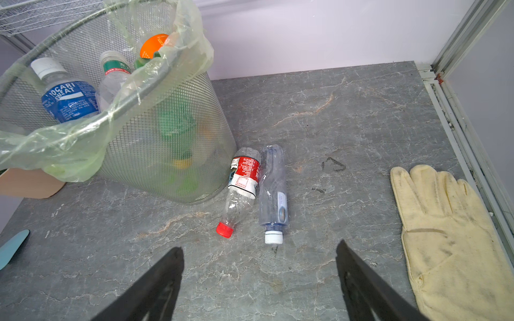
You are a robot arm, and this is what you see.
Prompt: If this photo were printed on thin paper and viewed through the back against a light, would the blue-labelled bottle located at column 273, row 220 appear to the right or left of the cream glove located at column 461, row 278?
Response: Right

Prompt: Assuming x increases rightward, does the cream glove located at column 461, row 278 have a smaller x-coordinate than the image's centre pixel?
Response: No

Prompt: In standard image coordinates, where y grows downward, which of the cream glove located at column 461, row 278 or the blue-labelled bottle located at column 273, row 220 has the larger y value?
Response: The cream glove

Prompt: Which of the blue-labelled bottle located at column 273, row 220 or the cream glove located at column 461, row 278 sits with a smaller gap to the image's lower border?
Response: The cream glove

